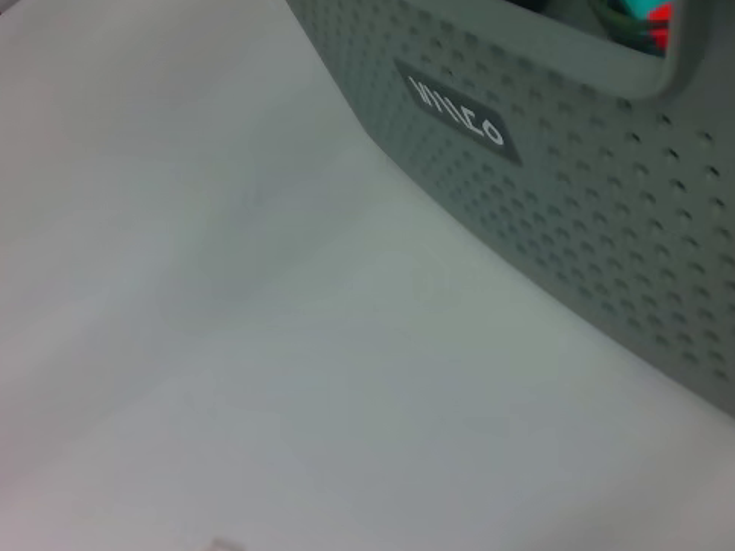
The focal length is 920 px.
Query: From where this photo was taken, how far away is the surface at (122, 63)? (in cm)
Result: I'd say 59.6cm.
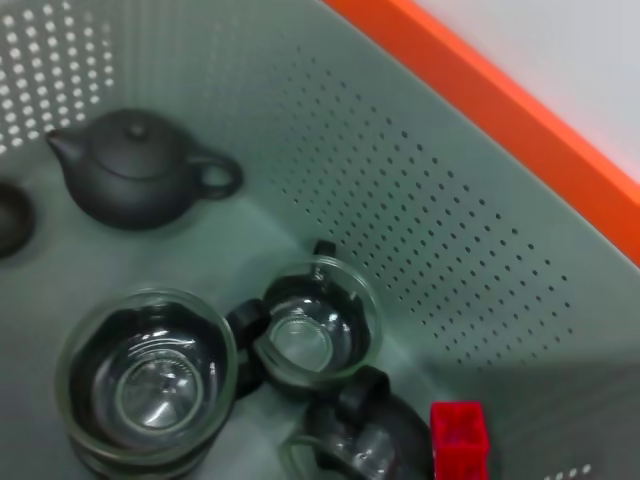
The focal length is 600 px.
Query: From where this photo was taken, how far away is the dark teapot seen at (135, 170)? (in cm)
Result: I'd say 36.0cm.
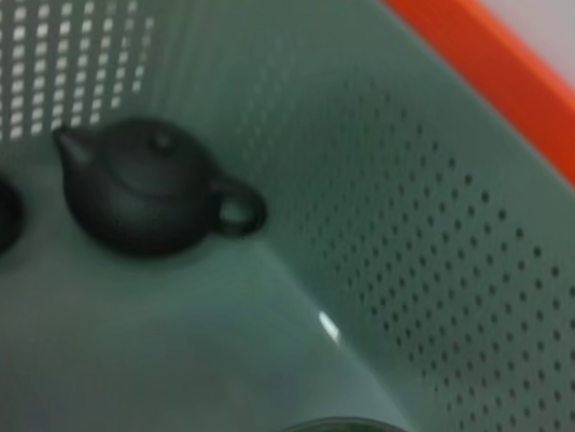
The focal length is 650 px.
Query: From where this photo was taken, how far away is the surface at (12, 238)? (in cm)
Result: I'd say 32.6cm.
